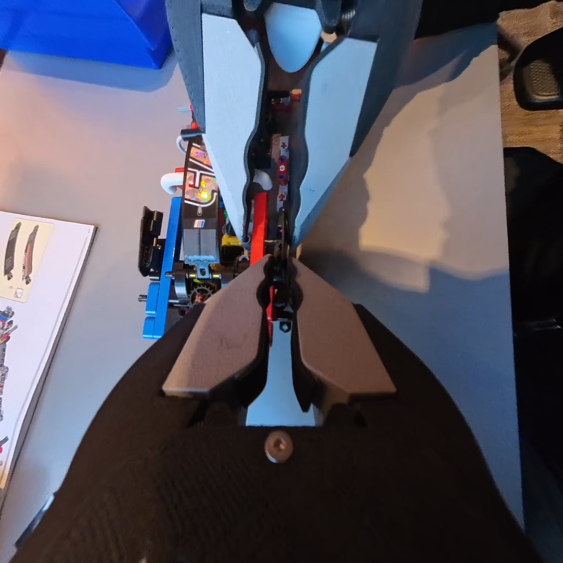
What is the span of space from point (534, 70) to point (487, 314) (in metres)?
0.244

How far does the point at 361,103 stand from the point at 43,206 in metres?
0.333

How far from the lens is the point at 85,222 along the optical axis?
0.803 ft

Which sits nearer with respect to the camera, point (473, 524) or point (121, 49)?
point (473, 524)

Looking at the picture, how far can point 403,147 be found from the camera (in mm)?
202

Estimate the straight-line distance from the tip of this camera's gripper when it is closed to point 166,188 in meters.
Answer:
0.099

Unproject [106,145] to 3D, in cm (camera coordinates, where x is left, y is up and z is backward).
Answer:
(19.3, 15.0, -26.0)

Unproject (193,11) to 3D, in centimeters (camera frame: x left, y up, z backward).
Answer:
(3.3, 10.3, -9.0)

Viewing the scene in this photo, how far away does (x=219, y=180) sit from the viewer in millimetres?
130

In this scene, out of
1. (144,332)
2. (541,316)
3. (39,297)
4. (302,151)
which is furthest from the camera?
(39,297)

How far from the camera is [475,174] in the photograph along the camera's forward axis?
188 mm

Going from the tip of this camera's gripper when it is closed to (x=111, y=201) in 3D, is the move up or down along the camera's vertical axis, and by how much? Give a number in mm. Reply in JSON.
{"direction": "up", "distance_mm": 68}

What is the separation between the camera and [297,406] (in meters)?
0.178

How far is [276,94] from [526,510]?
1.455 feet

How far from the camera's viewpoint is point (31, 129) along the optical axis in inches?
11.19

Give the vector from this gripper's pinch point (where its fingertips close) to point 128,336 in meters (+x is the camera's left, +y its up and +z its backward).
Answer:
(0.138, -0.064, -0.060)

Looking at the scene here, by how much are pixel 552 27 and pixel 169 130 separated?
5.036ft

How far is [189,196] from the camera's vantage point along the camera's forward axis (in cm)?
15.2

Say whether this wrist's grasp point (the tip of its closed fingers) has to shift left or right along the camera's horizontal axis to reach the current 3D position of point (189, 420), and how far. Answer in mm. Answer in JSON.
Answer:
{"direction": "left", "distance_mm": 22}

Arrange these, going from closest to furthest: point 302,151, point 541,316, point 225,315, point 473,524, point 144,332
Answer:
point 473,524, point 225,315, point 302,151, point 144,332, point 541,316

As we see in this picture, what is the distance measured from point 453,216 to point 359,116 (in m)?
0.128

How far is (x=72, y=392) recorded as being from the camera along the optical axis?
0.211 metres

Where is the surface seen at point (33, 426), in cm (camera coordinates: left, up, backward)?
(22.1, -12.9, -21.1)

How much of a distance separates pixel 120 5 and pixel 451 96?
29.4 centimetres

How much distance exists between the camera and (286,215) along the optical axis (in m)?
0.162

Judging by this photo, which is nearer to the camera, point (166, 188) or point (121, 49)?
point (166, 188)

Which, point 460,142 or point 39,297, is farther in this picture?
point 39,297
